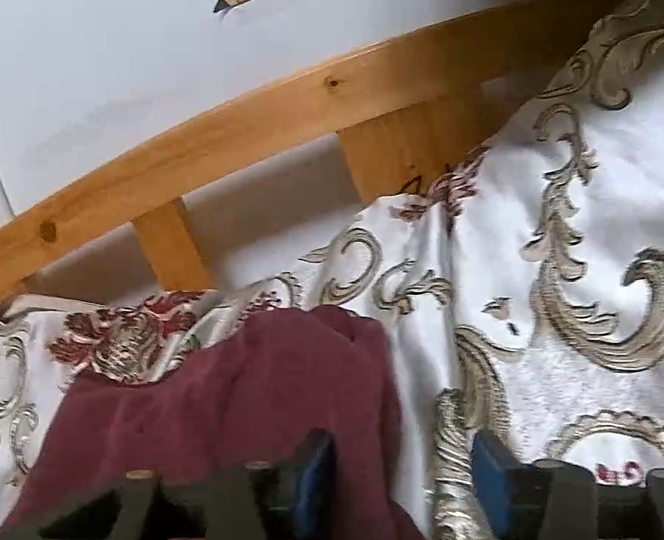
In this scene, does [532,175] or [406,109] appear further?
[406,109]

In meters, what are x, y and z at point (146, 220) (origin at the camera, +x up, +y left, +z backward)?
(0.044, 0.159, -0.442)

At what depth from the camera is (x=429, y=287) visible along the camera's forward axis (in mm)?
274

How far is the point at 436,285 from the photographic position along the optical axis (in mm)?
273

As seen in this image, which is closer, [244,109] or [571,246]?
[571,246]

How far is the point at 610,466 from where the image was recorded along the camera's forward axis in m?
0.165

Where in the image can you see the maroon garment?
[222,389]

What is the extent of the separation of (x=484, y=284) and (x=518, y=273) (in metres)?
0.018

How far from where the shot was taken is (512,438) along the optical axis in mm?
192

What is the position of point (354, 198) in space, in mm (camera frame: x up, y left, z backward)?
(59, -18, -446)

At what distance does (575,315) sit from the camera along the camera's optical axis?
21.5cm

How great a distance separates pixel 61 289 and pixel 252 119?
251 millimetres

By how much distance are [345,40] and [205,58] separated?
0.421 feet

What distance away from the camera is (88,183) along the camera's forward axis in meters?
0.435

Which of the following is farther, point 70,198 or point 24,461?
point 70,198

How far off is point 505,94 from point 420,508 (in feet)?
1.064

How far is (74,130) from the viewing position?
1.603ft

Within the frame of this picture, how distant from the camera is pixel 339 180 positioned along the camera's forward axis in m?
0.441
